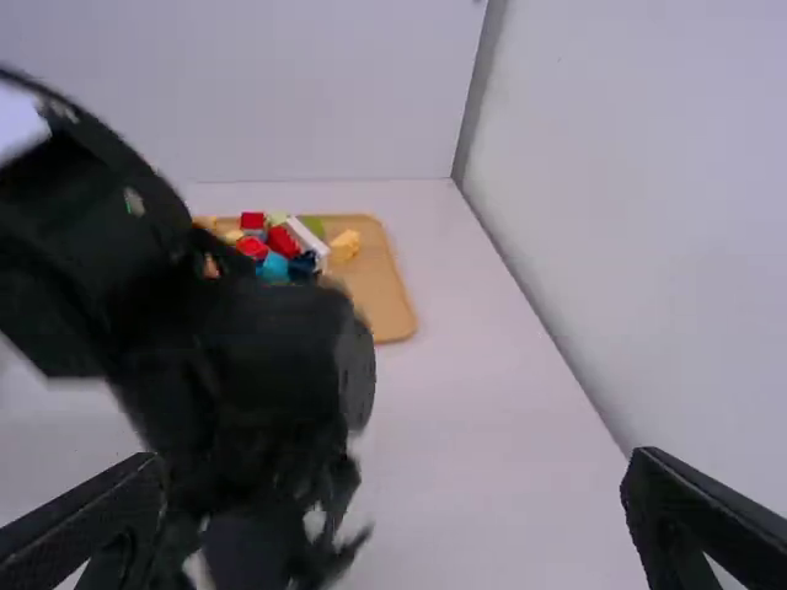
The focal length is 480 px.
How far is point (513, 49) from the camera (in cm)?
73.0
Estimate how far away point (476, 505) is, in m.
0.46
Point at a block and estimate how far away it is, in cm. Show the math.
Position in the image: (346, 245)
Edges: (344, 231), (344, 262)
Span in the image = 262 - 231 = 31 px
Physical span ~ 4.4 cm
Depth = focal length * physical span / span in the image = 480 * 4.4 / 31 = 68.1 cm
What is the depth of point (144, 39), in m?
0.65
